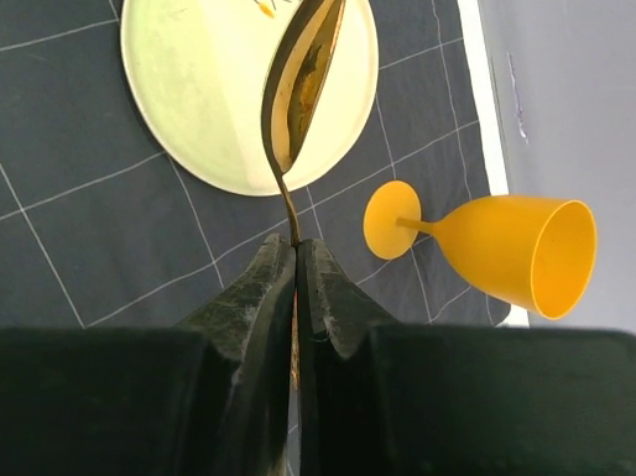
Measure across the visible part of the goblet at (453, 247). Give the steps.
Physical span ≈ 18.1 cm
Opposite edges: (365, 238), (594, 263)
Apparent span = √((594 - 365)² + (263 - 238)²) = 230 px
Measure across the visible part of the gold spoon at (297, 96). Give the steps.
Physical span ≈ 1.4 cm
Opposite edges: (263, 90), (318, 101)
Apparent span = √((318 - 263)² + (101 - 90)²) = 56 px
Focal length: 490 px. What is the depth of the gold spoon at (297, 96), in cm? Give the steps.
Distance = focal length · physical span / apparent span = 490 · 1.4 / 56 = 12.2 cm
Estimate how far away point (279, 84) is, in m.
0.119
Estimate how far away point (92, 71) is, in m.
0.296
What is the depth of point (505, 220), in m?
0.333
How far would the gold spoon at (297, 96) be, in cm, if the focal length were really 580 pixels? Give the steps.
Distance = focal length · physical span / apparent span = 580 · 1.4 / 56 = 14.5 cm
